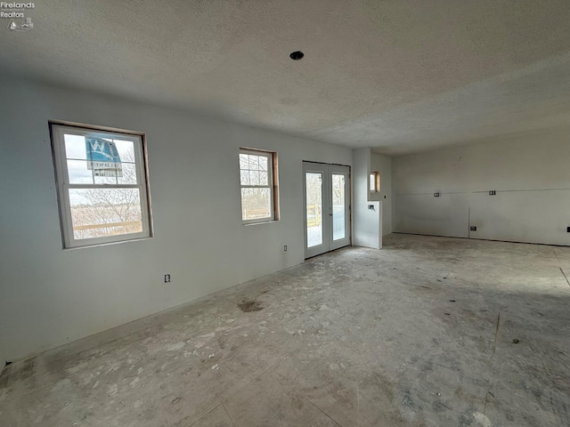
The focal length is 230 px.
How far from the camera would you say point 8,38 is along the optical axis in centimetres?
159

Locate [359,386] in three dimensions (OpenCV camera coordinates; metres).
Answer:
(0.55, 1.28, 1.69)

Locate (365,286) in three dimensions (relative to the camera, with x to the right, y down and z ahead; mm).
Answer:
(1244, 1120, 3516)

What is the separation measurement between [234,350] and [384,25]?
2.90m

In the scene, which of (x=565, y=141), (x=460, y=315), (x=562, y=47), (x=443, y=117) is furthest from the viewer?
(x=565, y=141)

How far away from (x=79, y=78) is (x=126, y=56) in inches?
28.8

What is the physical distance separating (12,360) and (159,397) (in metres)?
1.66

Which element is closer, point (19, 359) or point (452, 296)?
point (19, 359)

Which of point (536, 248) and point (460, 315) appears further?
point (536, 248)

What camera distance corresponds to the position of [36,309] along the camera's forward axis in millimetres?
2209

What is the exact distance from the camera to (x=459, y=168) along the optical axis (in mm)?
6629

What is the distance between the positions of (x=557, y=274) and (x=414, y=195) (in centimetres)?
417

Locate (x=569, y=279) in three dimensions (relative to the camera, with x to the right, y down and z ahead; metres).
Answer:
(4.32, 1.01, 3.46)

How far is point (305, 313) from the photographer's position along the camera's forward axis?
2.75m

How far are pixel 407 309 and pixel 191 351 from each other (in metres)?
2.46

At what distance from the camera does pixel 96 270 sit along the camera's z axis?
2.51m

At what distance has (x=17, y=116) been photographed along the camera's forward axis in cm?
210

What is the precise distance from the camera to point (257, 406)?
156 centimetres

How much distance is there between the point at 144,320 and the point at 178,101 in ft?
8.77

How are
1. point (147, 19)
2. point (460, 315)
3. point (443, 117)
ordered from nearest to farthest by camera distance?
point (147, 19) < point (460, 315) < point (443, 117)

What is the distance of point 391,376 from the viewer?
1775 millimetres

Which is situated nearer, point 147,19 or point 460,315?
point 147,19

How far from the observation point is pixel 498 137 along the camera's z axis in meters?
5.50
